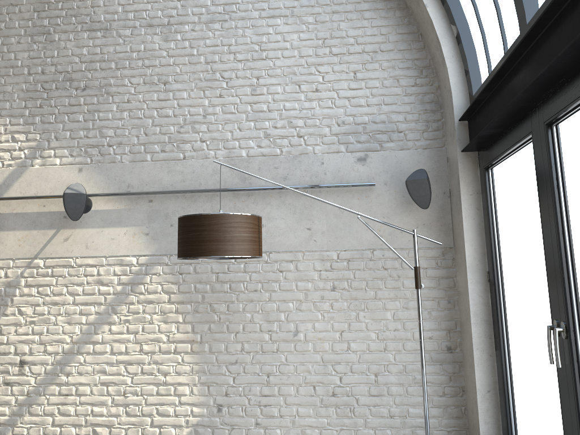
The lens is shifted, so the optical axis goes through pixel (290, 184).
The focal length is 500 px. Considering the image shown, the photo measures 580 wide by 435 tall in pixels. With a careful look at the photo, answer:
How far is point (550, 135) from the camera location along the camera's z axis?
7.88ft

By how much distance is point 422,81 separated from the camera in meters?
4.11

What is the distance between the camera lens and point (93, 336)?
404cm

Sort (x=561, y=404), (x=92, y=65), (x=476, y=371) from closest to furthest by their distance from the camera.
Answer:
1. (x=561, y=404)
2. (x=476, y=371)
3. (x=92, y=65)

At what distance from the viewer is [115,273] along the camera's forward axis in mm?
4105

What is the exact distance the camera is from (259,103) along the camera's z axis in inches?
166

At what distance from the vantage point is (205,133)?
4231 mm

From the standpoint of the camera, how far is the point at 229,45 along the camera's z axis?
4347 mm

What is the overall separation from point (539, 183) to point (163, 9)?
344 centimetres

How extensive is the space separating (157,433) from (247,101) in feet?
8.95

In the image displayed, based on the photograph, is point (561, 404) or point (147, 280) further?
point (147, 280)

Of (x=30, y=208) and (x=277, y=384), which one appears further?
(x=30, y=208)

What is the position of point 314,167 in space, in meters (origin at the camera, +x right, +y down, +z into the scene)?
(0.20, -0.14, 4.08)

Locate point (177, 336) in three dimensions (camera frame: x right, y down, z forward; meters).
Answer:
(-0.89, 1.20, 3.97)

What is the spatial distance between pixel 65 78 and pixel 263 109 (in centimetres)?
180

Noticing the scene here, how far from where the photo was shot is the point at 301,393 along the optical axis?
12.5ft

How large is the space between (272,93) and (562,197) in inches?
98.5

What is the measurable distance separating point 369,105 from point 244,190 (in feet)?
4.07

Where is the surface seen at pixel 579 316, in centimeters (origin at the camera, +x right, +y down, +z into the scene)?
(130, 59, 225)

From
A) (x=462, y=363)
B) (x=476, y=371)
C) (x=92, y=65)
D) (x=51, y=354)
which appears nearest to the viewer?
(x=476, y=371)

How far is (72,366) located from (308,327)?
192 cm

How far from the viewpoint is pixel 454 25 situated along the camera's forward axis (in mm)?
3745

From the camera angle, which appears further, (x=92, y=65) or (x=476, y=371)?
(x=92, y=65)
